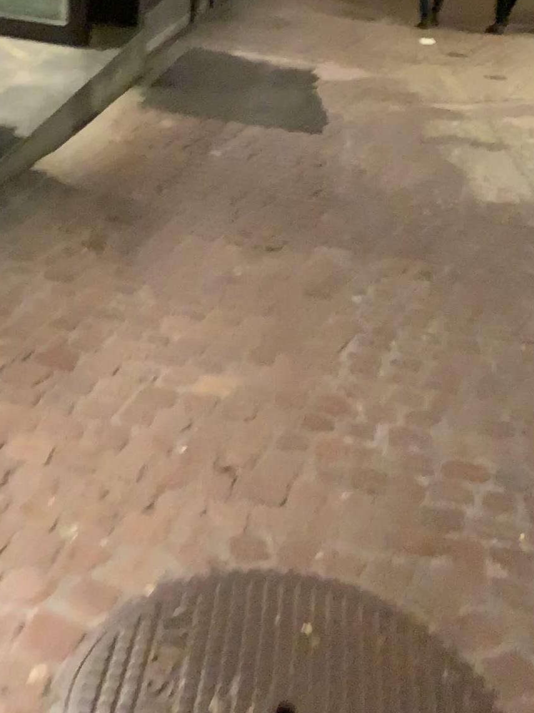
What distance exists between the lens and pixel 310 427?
246cm

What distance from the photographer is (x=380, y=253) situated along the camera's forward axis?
12.2 ft

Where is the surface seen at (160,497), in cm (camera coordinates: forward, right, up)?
(212, -22, -30)

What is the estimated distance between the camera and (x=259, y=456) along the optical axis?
2313 millimetres

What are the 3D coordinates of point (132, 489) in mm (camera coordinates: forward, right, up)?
(2133, -285, -279)

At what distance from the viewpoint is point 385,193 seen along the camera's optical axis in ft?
14.5

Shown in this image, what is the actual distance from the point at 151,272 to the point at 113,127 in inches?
69.0

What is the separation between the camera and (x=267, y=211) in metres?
3.95

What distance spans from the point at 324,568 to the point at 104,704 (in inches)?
21.5

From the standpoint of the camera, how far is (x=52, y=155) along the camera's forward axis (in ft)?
13.7

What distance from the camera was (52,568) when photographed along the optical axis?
187cm

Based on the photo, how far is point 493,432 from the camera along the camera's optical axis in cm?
258

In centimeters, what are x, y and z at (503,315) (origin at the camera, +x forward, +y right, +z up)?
(334, 79, 14)

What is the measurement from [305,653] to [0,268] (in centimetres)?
176

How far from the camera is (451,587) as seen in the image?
198 centimetres
